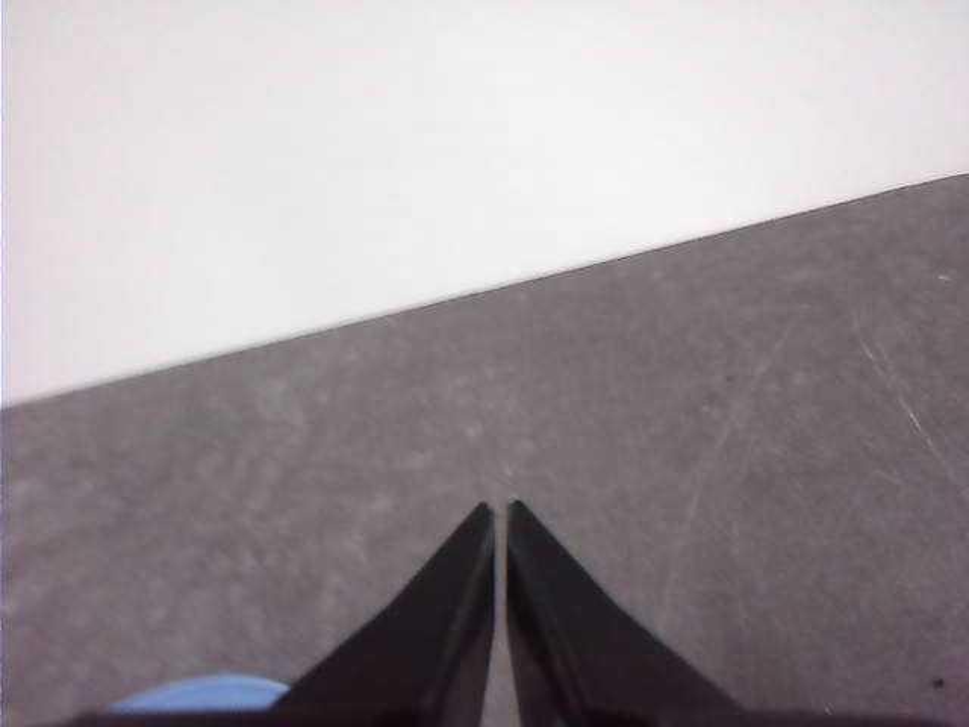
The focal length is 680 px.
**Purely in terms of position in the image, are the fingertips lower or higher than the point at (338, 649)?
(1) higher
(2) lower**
1

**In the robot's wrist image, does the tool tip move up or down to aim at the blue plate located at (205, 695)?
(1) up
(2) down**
2

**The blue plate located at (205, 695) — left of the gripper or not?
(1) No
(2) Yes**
2

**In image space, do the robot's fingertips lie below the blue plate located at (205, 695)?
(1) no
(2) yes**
1

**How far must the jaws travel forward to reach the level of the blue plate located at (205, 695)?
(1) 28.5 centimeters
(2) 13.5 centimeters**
2

